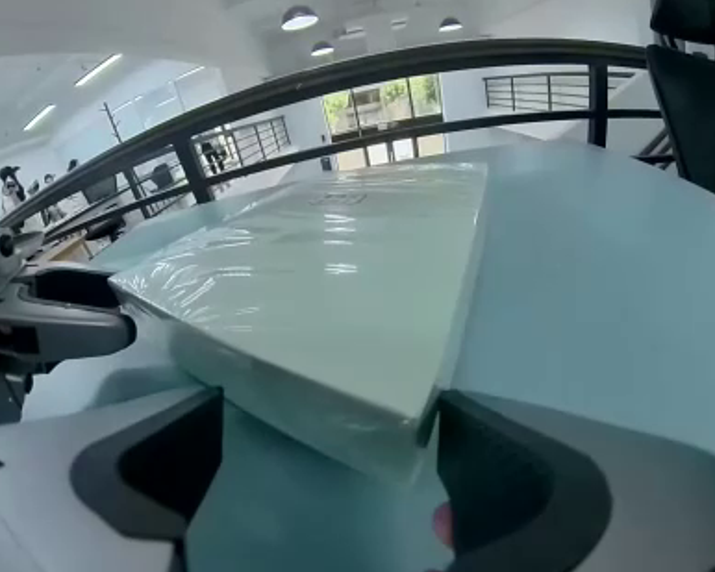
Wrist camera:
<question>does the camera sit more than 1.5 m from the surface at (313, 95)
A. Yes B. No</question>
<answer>B</answer>
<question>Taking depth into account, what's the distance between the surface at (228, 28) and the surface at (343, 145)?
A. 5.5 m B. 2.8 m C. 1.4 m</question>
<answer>A</answer>
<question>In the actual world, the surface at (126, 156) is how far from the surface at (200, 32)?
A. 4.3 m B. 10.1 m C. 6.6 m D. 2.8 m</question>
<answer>A</answer>
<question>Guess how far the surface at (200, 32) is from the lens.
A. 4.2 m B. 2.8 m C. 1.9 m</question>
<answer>B</answer>
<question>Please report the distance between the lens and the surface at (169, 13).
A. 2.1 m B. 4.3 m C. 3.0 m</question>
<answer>A</answer>
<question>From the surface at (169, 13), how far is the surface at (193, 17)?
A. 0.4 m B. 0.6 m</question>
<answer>B</answer>
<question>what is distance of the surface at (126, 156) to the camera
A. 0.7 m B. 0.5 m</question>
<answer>A</answer>
